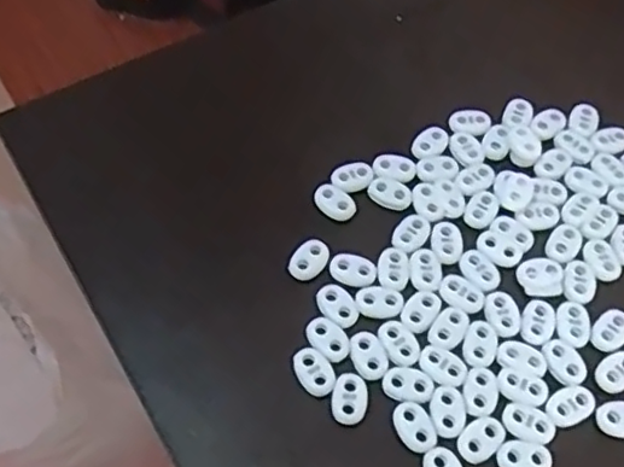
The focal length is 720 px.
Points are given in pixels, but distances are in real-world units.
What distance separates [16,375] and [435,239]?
36.6cm

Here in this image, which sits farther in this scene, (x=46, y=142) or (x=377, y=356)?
(x=46, y=142)

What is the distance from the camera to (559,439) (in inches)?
12.28

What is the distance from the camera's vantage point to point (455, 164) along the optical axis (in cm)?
38.3

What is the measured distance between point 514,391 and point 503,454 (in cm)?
2.9

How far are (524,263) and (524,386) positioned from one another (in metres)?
0.063

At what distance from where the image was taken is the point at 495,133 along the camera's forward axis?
0.395 m

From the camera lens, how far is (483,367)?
326mm

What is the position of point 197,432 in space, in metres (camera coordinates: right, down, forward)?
(-0.050, 0.086, 0.310)

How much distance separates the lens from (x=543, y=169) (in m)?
0.385

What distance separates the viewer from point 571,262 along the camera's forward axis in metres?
0.356

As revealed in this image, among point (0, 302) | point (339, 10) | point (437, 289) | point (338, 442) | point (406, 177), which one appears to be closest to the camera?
point (338, 442)

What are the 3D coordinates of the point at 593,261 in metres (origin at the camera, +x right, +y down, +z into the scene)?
(0.138, 0.014, 0.356)

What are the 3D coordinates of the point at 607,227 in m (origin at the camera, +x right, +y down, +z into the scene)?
(0.149, -0.003, 0.367)

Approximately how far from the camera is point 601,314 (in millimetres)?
342

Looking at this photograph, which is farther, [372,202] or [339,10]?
[339,10]

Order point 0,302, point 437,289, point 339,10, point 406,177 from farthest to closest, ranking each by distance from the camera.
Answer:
point 0,302, point 339,10, point 406,177, point 437,289

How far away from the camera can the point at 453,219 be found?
366 mm

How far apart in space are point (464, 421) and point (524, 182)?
131mm

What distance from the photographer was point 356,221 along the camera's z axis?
1.199 feet

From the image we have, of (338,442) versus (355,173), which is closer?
(338,442)

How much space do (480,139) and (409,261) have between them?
89 millimetres

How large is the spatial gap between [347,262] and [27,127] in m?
0.184
